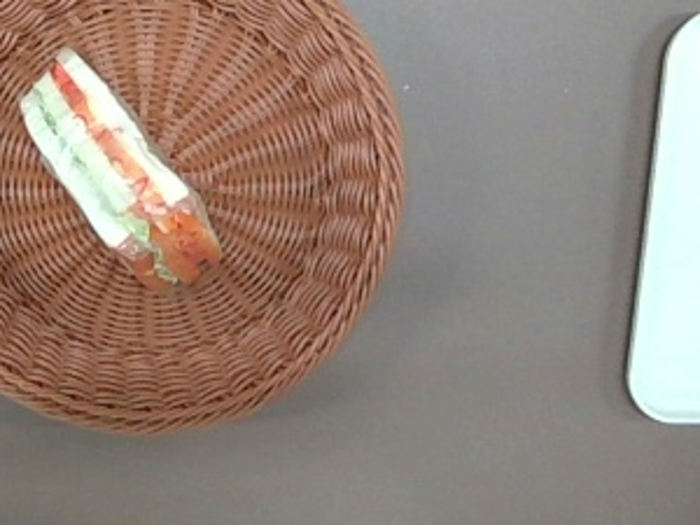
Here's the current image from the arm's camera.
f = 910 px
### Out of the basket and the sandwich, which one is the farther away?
basket

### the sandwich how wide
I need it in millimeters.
46

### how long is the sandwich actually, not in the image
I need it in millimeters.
142

